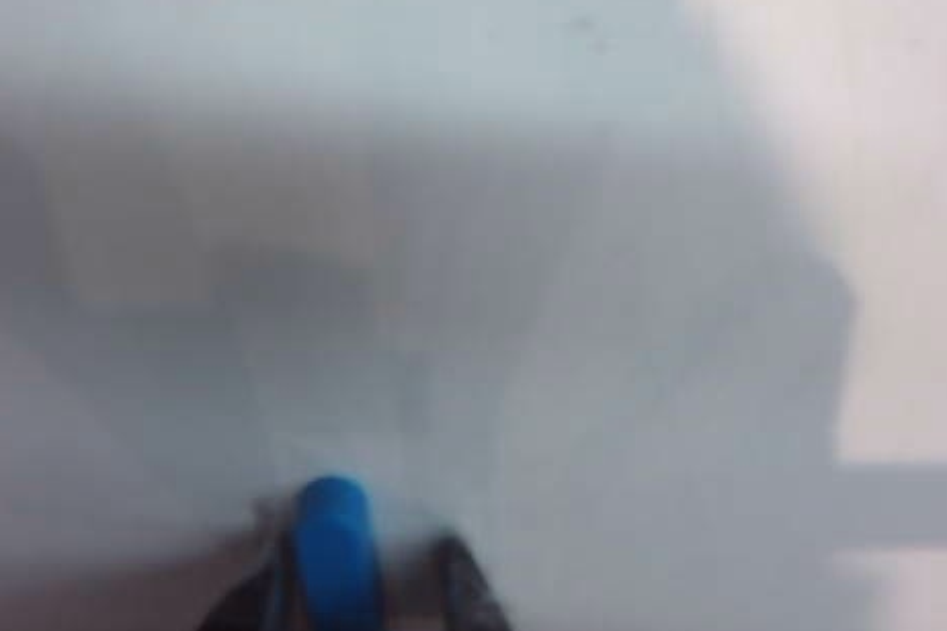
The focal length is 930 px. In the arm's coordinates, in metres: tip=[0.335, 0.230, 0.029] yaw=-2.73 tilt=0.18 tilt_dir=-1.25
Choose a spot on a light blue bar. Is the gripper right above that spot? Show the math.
Light blue bar: pixel (335, 552)
Where the gripper would land: (363, 562)
Offset right in the image ≈ -0.001 m
Offset up in the image ≈ 0.012 m
Image right, in the arm's axes = (cos(yaw), sin(yaw)) = (cos(-2.73), sin(-2.73)) = (-0.916, -0.400)
Image up, in the arm's axes = (-sin(yaw), cos(yaw)) = (0.400, -0.916)
Move = offset right × image right + offset up × image up = -0.001 × (-0.916, -0.400) + 0.012 × (0.400, -0.916) = (0.006, -0.011) m
Target = tip + move = (0.335, 0.230) + (0.006, -0.011) = (0.341, 0.219) m
Distance to move = √(0.006² + (-0.011)²) = 0.013 m
Lined up (within 0.02 m)? 0.013 < 0.02, so yes
